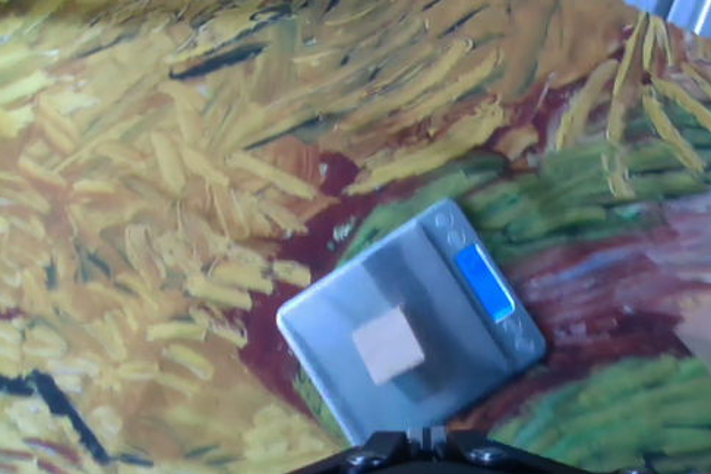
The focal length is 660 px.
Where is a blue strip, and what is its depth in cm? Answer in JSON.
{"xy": [484, 286], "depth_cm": 38.1}
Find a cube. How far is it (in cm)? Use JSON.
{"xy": [391, 351], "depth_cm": 34.7}
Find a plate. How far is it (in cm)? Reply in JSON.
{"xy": [435, 286], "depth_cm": 37.9}
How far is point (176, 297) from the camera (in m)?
0.40
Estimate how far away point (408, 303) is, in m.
0.38
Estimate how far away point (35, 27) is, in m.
0.41
